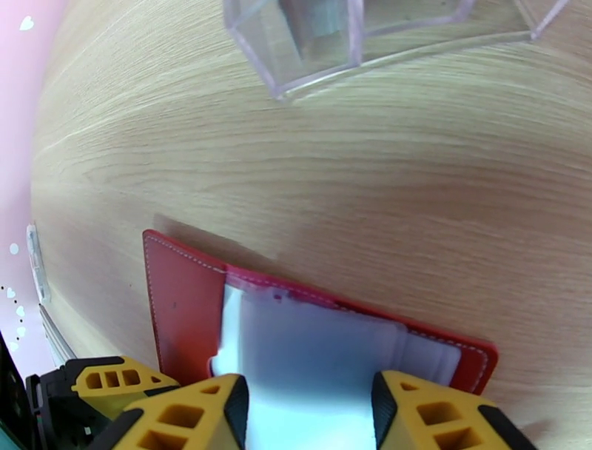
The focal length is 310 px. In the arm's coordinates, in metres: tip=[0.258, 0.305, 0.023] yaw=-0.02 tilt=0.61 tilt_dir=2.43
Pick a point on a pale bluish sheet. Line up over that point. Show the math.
Pale bluish sheet: pixel (325, 348)
Spot straight below the gripper: (329, 371)
Gap right in the image ≈ -0.001 m
Gap up in the image ≈ 0.009 m
Image right, in the arm's axes = (cos(yaw), sin(yaw)) = (cos(-0.02), sin(-0.02)) = (1.000, -0.020)
Image up, in the arm's axes = (-sin(yaw), cos(yaw)) = (0.020, 1.000)
Move = gap right * image right + gap up * image up = -0.001 * (1.000, -0.020) + 0.009 * (0.020, 1.000) = (-0.001, 0.009) m
Target = tip + move = (0.258, 0.305) + (-0.001, 0.009) = (0.257, 0.314) m
Distance to move = sqrt((-0.001)^2 + 0.009^2) = 0.009 m
Lined up before the move (within 0.02 m)? 0.009 < 0.02, so yes
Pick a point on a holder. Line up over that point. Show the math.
Holder: pixel (181, 297)
Spot straight below the gripper: (329, 371)
Gap right in the image ≈ -0.074 m
Gap up in the image ≈ 0.016 m
Image right, in the arm's axes = (cos(yaw), sin(yaw)) = (cos(-0.02), sin(-0.02)) = (1.000, -0.020)
Image up, in the arm's axes = (-sin(yaw), cos(yaw)) = (0.020, 1.000)
Move = gap right * image right + gap up * image up = -0.074 * (1.000, -0.020) + 0.016 * (0.020, 1.000) = (-0.074, 0.017) m
Target = tip + move = (0.258, 0.305) + (-0.074, 0.017) = (0.184, 0.322) m
Distance to move = sqrt((-0.074)^2 + 0.017^2) = 0.076 m
Lined up before the move (within 0.02 m)? 0.076 >= 0.02, so no
